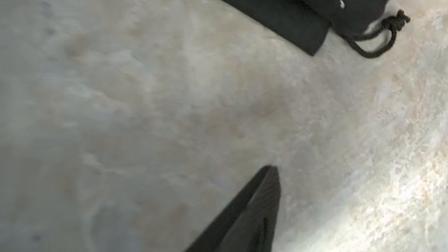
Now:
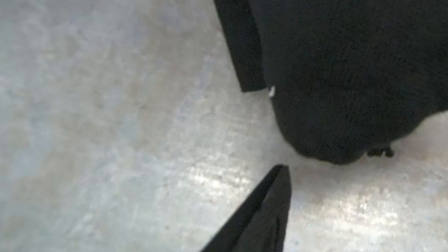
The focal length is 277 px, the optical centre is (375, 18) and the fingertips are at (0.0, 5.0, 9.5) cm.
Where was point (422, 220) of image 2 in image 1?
[447, 43]
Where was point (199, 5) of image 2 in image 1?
[248, 33]
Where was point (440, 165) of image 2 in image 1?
[433, 11]
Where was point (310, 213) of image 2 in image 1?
[396, 87]
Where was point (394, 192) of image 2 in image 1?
[425, 42]
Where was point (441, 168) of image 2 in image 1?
[435, 12]
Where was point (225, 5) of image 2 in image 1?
[271, 12]
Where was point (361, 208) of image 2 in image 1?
[416, 64]
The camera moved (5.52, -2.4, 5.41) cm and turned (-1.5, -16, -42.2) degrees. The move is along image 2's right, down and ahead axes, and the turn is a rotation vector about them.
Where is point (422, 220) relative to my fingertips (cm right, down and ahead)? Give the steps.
Same point in image 1: (447, 43)
Lens distortion: small, but non-square pixels can throw off triangulation
Estimated depth ≈ 12.6 cm
Right of the camera ≈ 2.2 cm
Down from the camera ≈ 8.6 cm
Offset = (right, down, depth) - fingertips = (2.2, 8.6, 12.6) - (0.0, 5.0, 9.5) = (2.2, 3.6, 3.1) cm
Between the fingers? no
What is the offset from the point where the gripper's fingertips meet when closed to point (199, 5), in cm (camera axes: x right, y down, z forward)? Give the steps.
Same point in image 1: (248, 33)
Lens distortion: small
With the camera's turn undone = (248, 33) rotated by (1.5, 16, 42.2) degrees = (350, -31)
Shift in x = 350 - 199 = 151 px
Pixels from centre = 350 - 375 = -25 px
Depth = (focal length * move right - pixels from centre * move ahead) / shift = (277 * 5.52 - (-25) * 5.41) / 151 = (1529.04 - (-135.25)) / 151 = 1664.29 / 151 = 11.0 cm
Right of the camera = (x - centre x) * depth / focal length = (199 - 375) * 11.0 / 277 = -7.0 cm
Down from the camera = (y - centre y) * depth / focal length = (5 - 18) * 11.0 / 277 = -0.5 cm
Offset = (right, down, depth) - fingertips = (-7.0, -0.5, 11.0) - (0.0, 5.0, 9.5) = (-7.0, -5.5, 1.5) cm
Between the fingers? no
